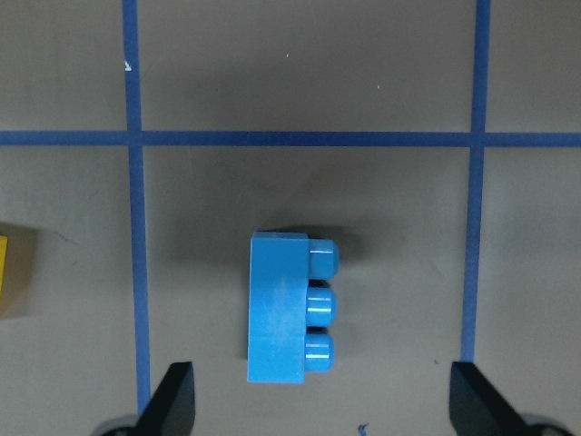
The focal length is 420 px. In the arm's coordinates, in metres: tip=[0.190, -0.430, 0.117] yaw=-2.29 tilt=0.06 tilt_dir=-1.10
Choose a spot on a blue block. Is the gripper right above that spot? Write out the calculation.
Blue block: pixel (285, 306)
Going straight down, the gripper lands at: (310, 300)
Error right in the image ≈ -0.016 m
Error up in the image ≈ -0.003 m
Image right, in the arm's axes = (cos(yaw), sin(yaw)) = (cos(-2.29), sin(-2.29)) = (-0.659, -0.752)
Image up, in the arm's axes = (-sin(yaw), cos(yaw)) = (0.752, -0.659)
Move = error right × image right + error up × image up = -0.016 × (-0.659, -0.752) + (-0.003) × (0.752, -0.659) = (0.008, 0.014) m
Goal = tip + move = (0.190, -0.430) + (0.008, 0.014) = (0.198, -0.416) m
Length of the move = √(0.008² + 0.014²) = 0.016 m
Lined up (within 0.02 m)? 0.016 < 0.02, so yes
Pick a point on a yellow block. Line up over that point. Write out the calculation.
Yellow block: pixel (3, 238)
Going straight down, the gripper lands at: (310, 300)
Error right in the image ≈ -0.208 m
Error up in the image ≈ 0.041 m
Image right, in the arm's axes = (cos(yaw), sin(yaw)) = (cos(-2.29), sin(-2.29)) = (-0.659, -0.752)
Image up, in the arm's axes = (-sin(yaw), cos(yaw)) = (0.752, -0.659)
Move = error right × image right + error up × image up = -0.208 × (-0.659, -0.752) + 0.041 × (0.752, -0.659) = (0.168, 0.129) m
Goal = tip + move = (0.190, -0.430) + (0.168, 0.129) = (0.358, -0.301) m
Length of the move = √(0.168² + 0.129²) = 0.212 m
Lined up before the move (within 0.02 m)? 0.212 ≥ 0.02, so no
